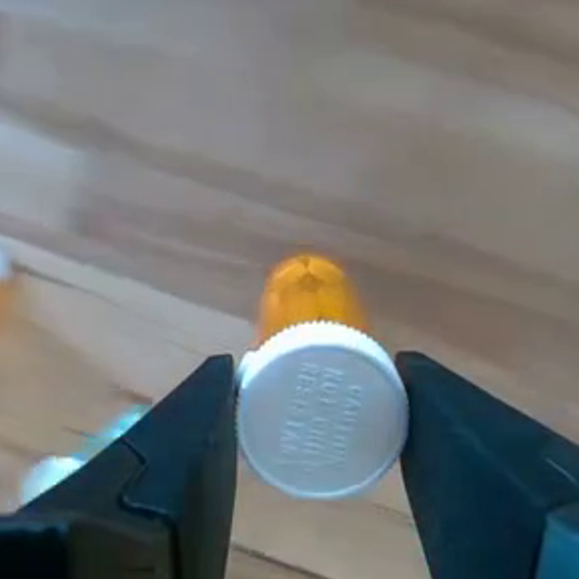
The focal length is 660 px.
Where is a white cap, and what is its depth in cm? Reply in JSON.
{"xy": [321, 417], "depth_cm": 9.7}
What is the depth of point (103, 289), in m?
0.27
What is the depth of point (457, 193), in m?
0.22
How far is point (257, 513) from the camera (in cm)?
26.1
